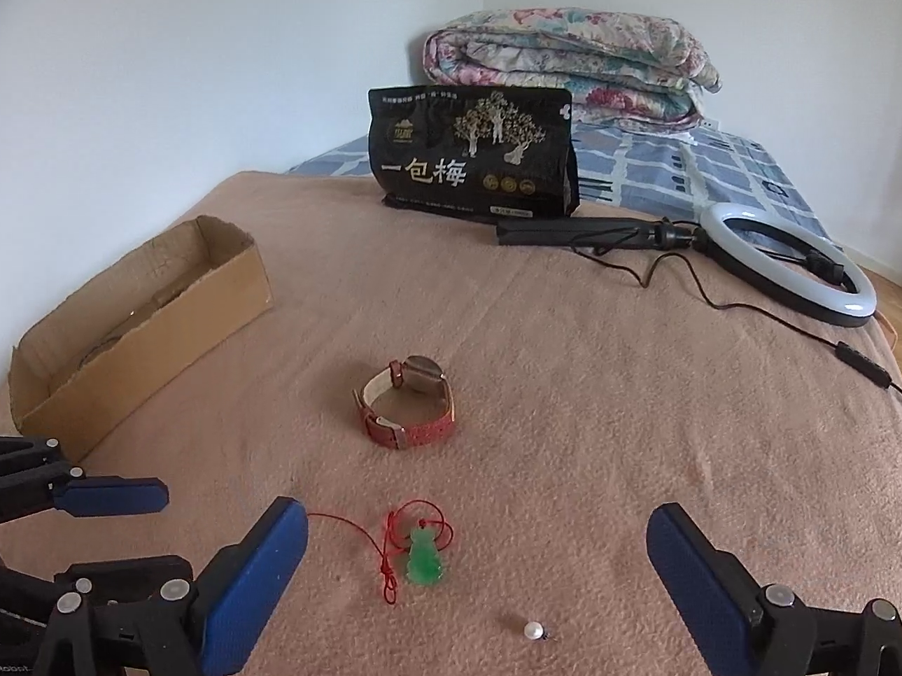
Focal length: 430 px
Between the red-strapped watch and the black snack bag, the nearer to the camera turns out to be the red-strapped watch.
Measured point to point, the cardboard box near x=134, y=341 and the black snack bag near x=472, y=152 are 361 mm apart.
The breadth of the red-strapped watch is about 57 mm.
